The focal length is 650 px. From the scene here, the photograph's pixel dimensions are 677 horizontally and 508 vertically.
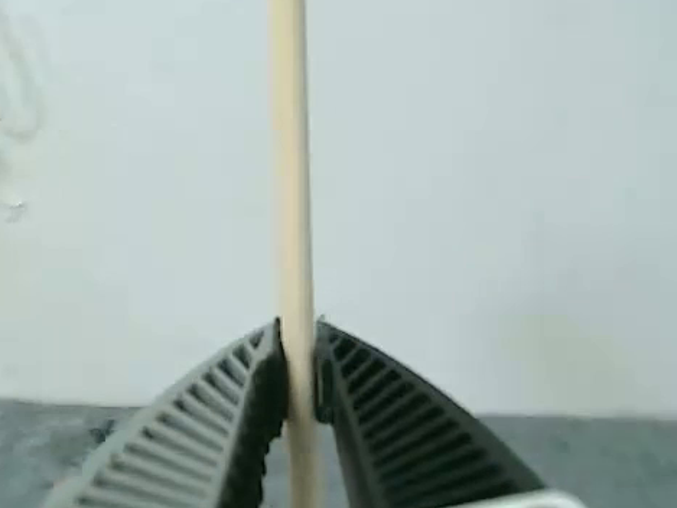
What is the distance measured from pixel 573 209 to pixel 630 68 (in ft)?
0.297

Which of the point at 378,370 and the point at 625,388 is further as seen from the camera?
the point at 625,388

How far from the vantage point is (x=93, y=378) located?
20.83 inches

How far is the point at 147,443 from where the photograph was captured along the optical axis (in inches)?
3.66

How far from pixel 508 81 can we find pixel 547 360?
0.198 metres

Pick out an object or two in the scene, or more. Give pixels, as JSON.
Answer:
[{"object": "wooden chopstick", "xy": [287, 93]}]

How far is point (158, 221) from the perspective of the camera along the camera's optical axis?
45.4cm

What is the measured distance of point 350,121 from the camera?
39.9cm

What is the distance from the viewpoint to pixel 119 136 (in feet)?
1.398

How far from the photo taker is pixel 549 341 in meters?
0.450

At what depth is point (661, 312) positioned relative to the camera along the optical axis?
427mm

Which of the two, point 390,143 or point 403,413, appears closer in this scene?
point 403,413

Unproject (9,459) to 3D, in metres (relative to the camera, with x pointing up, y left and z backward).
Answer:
(-0.143, 0.229, -0.468)

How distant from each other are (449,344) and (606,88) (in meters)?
0.201

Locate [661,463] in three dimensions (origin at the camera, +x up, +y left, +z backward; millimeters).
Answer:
(-137, -211, -430)

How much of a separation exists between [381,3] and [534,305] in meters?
0.221

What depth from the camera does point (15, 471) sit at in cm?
45.9

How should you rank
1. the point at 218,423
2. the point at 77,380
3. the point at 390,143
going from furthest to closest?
the point at 77,380 > the point at 390,143 > the point at 218,423
